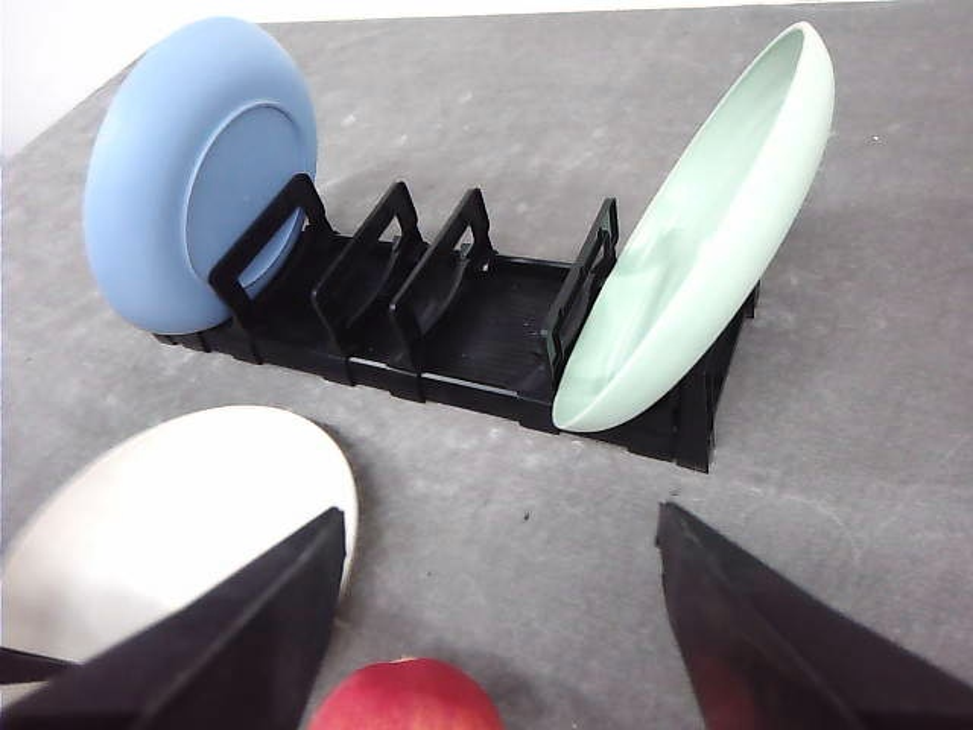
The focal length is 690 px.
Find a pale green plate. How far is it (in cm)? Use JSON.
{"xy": [704, 280], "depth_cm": 22.6}
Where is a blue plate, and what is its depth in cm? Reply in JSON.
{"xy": [207, 128], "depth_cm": 35.6}
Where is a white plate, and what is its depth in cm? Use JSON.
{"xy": [201, 493], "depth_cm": 41.3}
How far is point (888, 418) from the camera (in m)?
0.339
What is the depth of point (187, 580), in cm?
37.7
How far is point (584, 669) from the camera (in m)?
0.299
